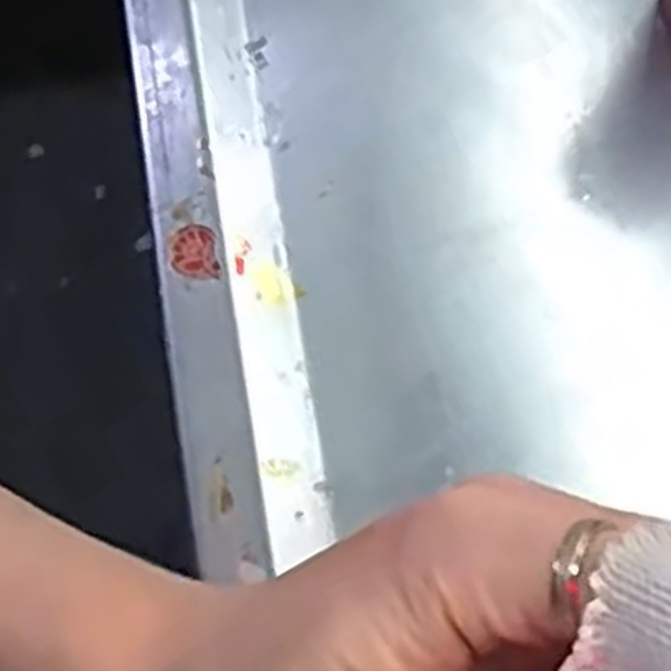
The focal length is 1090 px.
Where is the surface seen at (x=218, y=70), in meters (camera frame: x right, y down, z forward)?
(-0.043, -0.097, 0.391)

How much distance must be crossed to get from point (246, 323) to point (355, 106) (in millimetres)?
91

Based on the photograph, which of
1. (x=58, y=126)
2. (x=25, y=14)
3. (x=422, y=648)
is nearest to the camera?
(x=422, y=648)

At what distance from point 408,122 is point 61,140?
80.0 cm

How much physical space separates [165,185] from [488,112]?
0.119 m

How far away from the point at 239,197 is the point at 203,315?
44mm

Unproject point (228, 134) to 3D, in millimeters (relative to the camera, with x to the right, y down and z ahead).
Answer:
(-38, -72, 387)

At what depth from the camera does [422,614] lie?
7.38 inches

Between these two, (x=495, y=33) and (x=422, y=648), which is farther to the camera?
(x=495, y=33)

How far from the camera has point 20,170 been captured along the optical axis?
3.661ft

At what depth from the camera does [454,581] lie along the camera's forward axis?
186 millimetres

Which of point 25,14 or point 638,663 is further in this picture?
point 25,14

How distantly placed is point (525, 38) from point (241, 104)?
0.359 feet

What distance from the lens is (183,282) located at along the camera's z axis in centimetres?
37.5

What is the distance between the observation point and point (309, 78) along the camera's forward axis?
0.398 meters

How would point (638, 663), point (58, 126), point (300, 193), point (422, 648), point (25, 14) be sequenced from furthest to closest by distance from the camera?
point (25, 14) > point (58, 126) > point (300, 193) > point (422, 648) > point (638, 663)

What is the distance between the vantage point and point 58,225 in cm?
111.8

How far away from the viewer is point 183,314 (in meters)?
0.373

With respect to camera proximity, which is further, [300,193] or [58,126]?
[58,126]

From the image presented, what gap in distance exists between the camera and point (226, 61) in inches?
15.46

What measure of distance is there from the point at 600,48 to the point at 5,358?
2.846 feet

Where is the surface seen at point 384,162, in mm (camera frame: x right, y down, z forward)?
(18, -62, 387)

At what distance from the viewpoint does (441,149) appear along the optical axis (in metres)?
0.388
